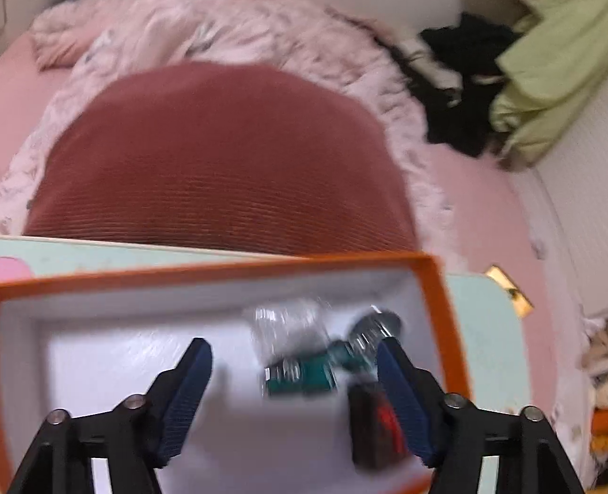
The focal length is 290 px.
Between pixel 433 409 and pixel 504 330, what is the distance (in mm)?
248

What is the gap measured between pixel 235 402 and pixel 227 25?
1.586 ft

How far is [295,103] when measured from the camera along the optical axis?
21.3 cm

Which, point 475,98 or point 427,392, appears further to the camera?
point 475,98

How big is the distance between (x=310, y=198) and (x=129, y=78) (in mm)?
189

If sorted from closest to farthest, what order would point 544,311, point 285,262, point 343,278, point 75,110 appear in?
point 285,262
point 343,278
point 75,110
point 544,311

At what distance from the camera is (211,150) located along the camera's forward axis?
0.561ft

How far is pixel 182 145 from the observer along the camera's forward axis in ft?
0.546

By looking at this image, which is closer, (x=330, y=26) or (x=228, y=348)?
(x=228, y=348)

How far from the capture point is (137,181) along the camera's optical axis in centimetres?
15.2

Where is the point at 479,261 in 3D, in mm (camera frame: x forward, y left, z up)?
(549, -379, -26)

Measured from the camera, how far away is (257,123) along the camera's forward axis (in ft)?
0.627

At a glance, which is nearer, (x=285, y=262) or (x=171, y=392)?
(x=171, y=392)

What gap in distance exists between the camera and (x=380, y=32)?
883 mm

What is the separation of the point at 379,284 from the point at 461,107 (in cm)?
101.1

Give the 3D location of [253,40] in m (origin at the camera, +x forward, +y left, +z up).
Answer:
(0.353, 0.072, 0.310)

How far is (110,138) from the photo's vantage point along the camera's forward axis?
0.155 meters

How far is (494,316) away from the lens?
0.801 feet

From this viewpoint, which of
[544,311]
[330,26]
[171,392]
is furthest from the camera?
[330,26]

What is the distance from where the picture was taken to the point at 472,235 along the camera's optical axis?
0.578 meters

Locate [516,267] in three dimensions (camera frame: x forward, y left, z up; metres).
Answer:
(0.617, -0.559, -0.044)

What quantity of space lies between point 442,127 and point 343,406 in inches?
32.79

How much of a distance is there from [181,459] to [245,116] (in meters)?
0.220
